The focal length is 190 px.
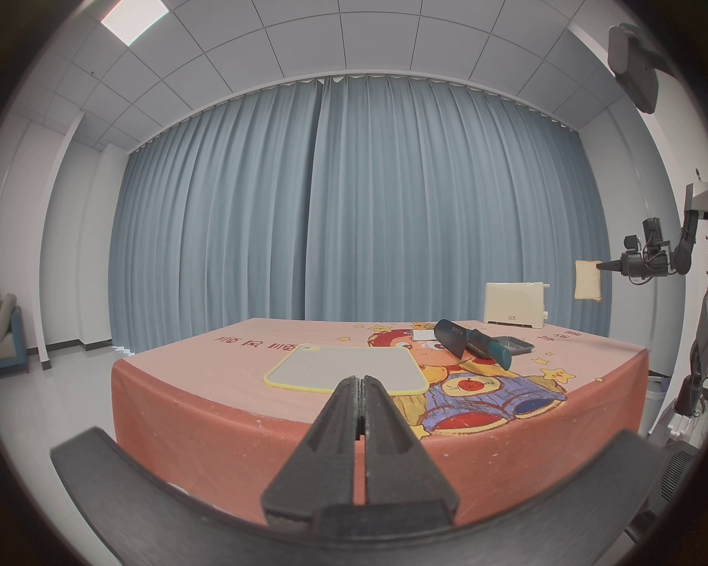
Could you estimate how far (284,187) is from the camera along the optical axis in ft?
4.201

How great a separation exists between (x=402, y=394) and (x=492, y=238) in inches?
56.00

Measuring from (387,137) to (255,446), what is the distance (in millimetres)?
1723

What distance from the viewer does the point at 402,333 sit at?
1.875ft

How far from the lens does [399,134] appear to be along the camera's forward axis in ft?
4.063

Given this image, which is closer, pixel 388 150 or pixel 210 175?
pixel 388 150

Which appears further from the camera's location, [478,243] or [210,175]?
[210,175]

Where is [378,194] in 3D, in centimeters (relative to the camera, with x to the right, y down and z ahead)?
(17.3, -60.1, 123.7)

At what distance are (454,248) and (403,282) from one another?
1.399ft

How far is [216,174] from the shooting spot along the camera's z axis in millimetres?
1329

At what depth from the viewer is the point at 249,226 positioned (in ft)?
4.215

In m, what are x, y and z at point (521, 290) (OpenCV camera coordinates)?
(0.593, 0.030, 0.541)

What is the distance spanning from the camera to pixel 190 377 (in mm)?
234

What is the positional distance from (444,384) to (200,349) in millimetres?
505

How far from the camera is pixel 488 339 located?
0.890 ft

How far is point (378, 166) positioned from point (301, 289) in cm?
102.2

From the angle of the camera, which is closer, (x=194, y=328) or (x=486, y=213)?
(x=486, y=213)

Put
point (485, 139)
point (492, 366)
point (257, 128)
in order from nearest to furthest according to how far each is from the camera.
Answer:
1. point (492, 366)
2. point (485, 139)
3. point (257, 128)

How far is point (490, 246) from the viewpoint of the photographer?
1201 millimetres

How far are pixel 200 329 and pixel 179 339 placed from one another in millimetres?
340

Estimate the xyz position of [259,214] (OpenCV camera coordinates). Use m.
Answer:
(-0.691, -0.497, 1.289)

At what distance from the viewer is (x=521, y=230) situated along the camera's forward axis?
44.84 inches

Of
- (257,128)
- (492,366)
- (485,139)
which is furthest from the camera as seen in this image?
(257,128)
